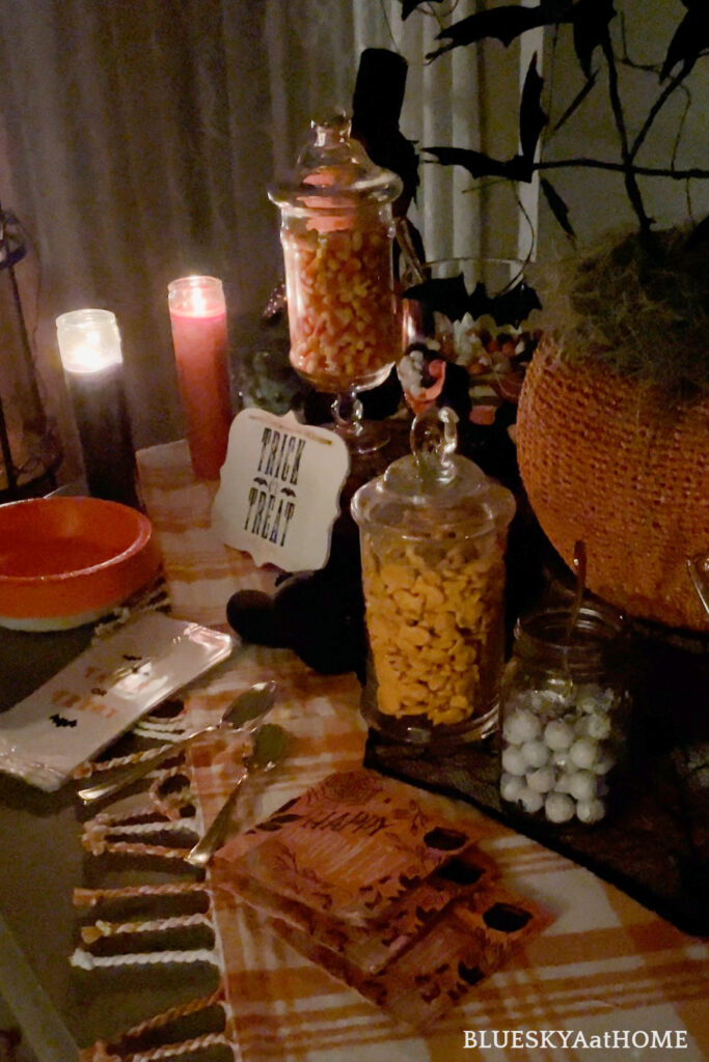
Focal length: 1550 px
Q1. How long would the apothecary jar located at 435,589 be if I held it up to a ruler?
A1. 0.24 meters

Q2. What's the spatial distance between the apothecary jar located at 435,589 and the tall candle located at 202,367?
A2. 0.52 meters

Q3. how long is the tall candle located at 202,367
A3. 0.20 meters

